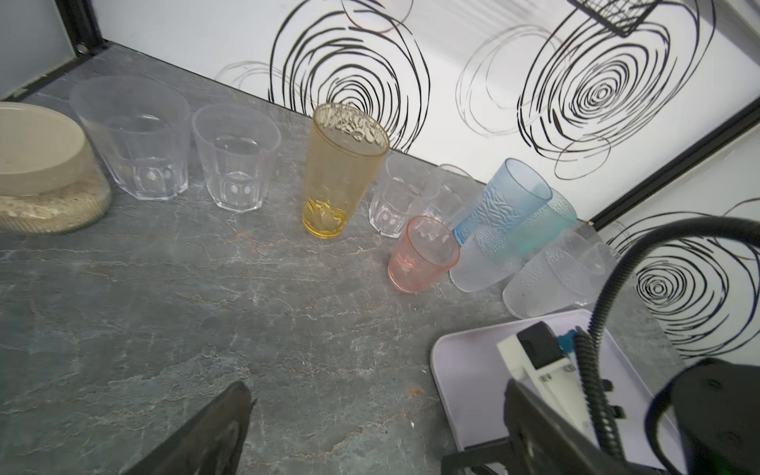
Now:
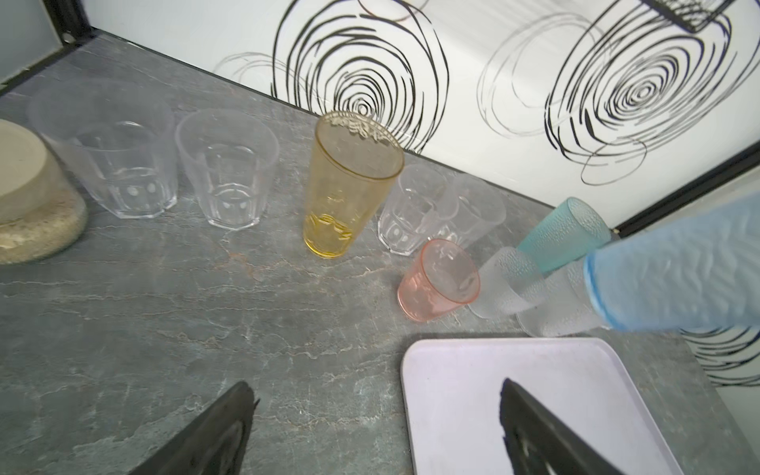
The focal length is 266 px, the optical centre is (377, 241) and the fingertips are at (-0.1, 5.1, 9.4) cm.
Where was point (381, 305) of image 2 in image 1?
[373, 278]
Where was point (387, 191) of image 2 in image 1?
[376, 172]
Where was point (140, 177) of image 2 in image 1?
[158, 161]
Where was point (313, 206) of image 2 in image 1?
[310, 193]
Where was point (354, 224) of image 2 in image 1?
[347, 205]
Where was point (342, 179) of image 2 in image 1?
[336, 161]
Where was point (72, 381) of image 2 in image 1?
[104, 330]
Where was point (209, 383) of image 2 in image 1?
[222, 336]
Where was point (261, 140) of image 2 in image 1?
[263, 132]
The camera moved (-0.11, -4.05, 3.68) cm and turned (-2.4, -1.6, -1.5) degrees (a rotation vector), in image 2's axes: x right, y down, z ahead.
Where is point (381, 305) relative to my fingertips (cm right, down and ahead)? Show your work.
Same point in image 1: (373, 278)
Lens distortion: small
Without the rotation = (373, 278) rotated by (2.4, 1.6, 1.5) degrees = (380, 267)
Parallax in y = 267 - 305 = -38 px
Pixels from centre = 267 - 241 = 26 px
Depth = (focal length * move down - pixels from centre * move ahead) / parallax = (266 * (-4.05) - 26 * 3.68) / (-38) = (-1077.3 - 95.68) / (-38) = -1172.98 / (-38) = 30.9 cm
Right of the camera: about 0.4 cm
Down from the camera: about 7.0 cm
From the fingertips = (right, down, depth) - fingertips = (0.4, 7.0, 30.9) - (-0.1, 5.1, 9.4) = (0.5, 1.9, 21.5) cm
Between the fingers? no
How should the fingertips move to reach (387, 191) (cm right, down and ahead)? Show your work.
Same point in image 1: (376, 172)
Lens distortion: small
Without the rotation = (376, 172) rotated by (2.4, 1.6, 1.5) degrees = (385, 160)
Parallax in y = 160 - 191 = -31 px
Pixels from centre = 160 - 241 = -81 px
Depth = (focal length * move down - pixels from centre * move ahead) / parallax = (266 * (-4.05) - (-81) * 3.68) / (-31) = (-1077.3 - (-298.08)) / (-31) = -779.22 / (-31) = 25.1 cm
Right of the camera: about 0.9 cm
Down from the camera: about -4.4 cm
From the fingertips = (right, down, depth) - fingertips = (0.9, -4.4, 25.1) - (-0.1, 5.1, 9.4) = (1.0, -9.5, 15.7) cm
Between the fingers? no
